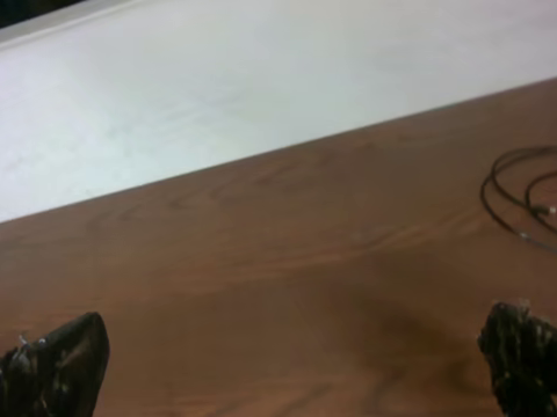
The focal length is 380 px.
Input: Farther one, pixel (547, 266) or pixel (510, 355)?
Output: Pixel (547, 266) sits farther back.
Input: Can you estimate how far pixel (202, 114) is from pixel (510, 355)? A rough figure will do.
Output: Best guess: 773 mm.
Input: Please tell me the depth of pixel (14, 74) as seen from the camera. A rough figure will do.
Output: That's 722 mm.
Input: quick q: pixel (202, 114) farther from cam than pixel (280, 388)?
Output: yes
